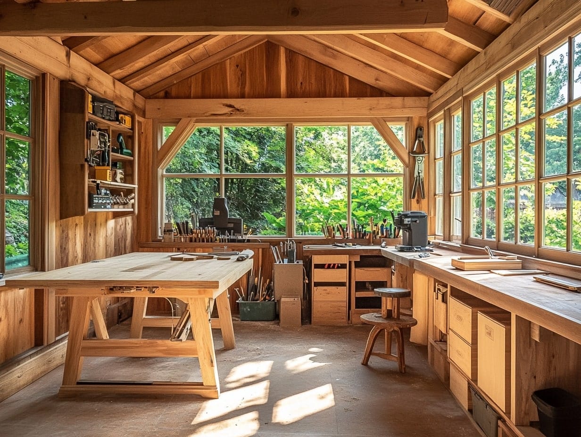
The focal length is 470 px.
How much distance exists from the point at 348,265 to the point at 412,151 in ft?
6.02

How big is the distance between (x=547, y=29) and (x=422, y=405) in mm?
2750

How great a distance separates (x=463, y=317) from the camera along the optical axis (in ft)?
10.4

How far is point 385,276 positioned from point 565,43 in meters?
3.45

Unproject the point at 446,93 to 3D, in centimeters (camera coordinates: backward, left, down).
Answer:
(-549, -184, -148)

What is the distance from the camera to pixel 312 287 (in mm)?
5855

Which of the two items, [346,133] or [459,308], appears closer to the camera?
[459,308]

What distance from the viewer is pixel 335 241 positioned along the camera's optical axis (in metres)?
6.40

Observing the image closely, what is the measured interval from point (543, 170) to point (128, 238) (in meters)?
4.93

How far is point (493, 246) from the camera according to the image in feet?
13.7

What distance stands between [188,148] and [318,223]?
2.13m

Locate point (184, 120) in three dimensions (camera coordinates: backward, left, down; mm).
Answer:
(-6488, 1474, -1363)

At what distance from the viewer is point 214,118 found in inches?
256

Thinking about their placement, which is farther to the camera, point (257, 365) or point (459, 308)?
point (257, 365)

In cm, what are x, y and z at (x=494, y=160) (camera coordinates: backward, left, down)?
(-417, -183, -52)

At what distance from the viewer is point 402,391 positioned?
11.8 ft

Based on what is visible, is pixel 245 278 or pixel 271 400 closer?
pixel 271 400

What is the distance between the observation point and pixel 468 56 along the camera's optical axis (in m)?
4.85

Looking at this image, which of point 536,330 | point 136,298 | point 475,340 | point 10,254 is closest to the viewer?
point 536,330

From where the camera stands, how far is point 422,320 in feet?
16.0

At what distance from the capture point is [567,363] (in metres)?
2.49

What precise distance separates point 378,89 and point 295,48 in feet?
4.15

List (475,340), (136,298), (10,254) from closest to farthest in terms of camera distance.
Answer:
(475,340) < (10,254) < (136,298)
